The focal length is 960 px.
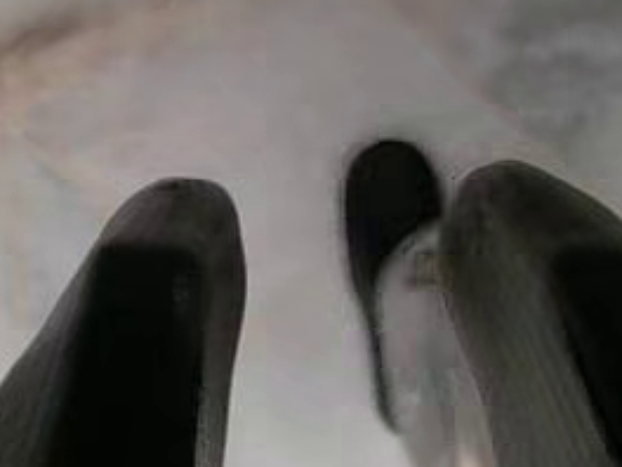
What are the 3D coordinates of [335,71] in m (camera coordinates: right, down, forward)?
(0.016, -0.109, 0.639)

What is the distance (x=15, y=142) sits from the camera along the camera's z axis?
0.658 meters

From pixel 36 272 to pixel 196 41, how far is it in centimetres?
19.6

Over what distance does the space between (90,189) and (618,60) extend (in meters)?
0.365

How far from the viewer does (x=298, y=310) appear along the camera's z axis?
65.9 centimetres

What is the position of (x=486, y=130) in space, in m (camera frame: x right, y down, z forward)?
(0.116, -0.069, 0.640)

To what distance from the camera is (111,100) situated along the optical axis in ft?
2.130

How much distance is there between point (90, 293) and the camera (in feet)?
0.228

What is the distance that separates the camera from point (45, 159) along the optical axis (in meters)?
0.658

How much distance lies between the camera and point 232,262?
86mm

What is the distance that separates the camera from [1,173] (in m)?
0.662

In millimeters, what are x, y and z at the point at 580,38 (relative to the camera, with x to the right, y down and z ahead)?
(178, -129, 630)

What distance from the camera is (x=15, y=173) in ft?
2.168

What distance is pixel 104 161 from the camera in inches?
25.79
